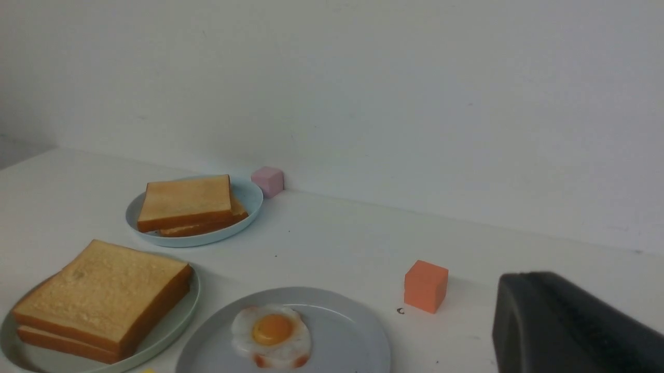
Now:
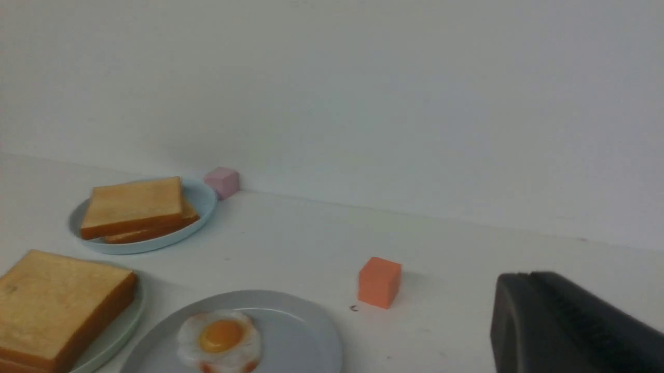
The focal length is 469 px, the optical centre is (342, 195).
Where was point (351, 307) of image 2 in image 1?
[398, 310]
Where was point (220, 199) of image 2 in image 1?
[266, 197]
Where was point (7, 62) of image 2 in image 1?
[70, 60]
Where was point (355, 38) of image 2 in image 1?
[407, 44]
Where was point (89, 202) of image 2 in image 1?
[144, 196]
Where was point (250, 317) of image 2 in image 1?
[299, 313]
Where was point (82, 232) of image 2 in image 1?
[138, 225]
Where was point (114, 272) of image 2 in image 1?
[171, 264]
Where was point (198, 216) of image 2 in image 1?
[247, 214]
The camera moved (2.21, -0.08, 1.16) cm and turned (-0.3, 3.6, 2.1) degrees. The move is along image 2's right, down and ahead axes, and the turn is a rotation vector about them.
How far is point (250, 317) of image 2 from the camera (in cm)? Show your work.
Same point in image 1: (299, 313)
Lens distortion: small
Corrected for the turn = (299, 313) rotated by (0.3, -3.6, -2.1) degrees = (274, 313)
Shift in x = 274 - 250 = 24 px
Pixels from centre = 274 - 342 = -68 px
Depth = (focal length * move right - pixels from centre * move ahead) / shift = (469 * 2.21 - (-68) * 1.16) / 24 = (1036.49 - (-78.88)) / 24 = 1115.37 / 24 = 46.5 cm
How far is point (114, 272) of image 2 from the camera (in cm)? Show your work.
Same point in image 1: (171, 264)
Lens distortion: small
Corrected for the turn = (171, 264) rotated by (0.3, -3.6, -2.1) degrees = (140, 270)
Shift in x = 140 - 114 = 26 px
Pixels from centre = 140 - 342 = -202 px
Depth = (focal length * move right - pixels from centre * move ahead) / shift = (469 * 2.21 - (-202) * 1.16) / 26 = (1036.49 - (-234.32)) / 26 = 1270.81 / 26 = 48.9 cm
